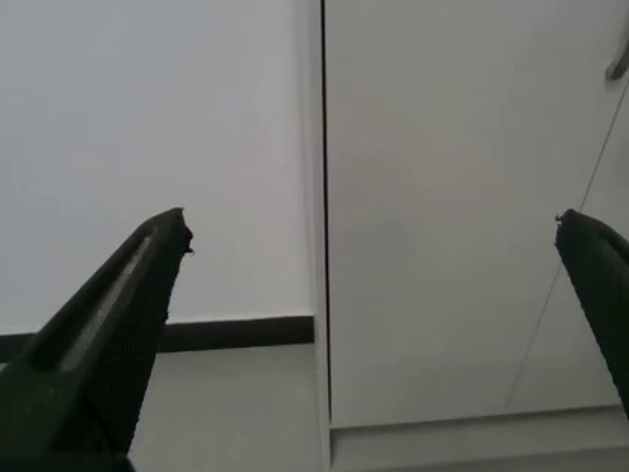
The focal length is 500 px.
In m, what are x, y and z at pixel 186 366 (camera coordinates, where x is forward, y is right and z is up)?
(0.795, -0.204, -0.210)

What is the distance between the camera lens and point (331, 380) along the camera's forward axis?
0.53 meters

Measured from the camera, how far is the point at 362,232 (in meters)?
0.41

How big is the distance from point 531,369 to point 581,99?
13.38 inches

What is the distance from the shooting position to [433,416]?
0.61m

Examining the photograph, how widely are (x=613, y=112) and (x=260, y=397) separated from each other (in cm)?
60.6

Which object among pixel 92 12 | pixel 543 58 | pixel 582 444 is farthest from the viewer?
pixel 582 444

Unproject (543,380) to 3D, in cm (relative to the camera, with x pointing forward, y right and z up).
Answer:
(58.4, 27.9, -17.6)

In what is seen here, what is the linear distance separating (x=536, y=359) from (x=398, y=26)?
415mm

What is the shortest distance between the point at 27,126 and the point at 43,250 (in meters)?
0.18

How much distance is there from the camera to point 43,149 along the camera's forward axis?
603mm

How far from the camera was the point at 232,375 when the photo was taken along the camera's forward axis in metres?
0.78

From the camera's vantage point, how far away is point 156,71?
0.56m

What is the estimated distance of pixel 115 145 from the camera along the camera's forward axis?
608mm

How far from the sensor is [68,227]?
0.66 meters

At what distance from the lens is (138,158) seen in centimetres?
61.8

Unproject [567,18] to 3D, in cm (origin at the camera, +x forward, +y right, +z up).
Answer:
(31.7, 16.6, 14.3)

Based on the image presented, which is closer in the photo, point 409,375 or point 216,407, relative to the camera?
point 409,375

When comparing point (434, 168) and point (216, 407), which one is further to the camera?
point (216, 407)

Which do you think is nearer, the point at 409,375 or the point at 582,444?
the point at 409,375

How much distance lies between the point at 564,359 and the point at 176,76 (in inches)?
21.65

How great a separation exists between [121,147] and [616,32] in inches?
20.55

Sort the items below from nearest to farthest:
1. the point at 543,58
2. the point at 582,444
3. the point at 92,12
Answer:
the point at 543,58 < the point at 92,12 < the point at 582,444
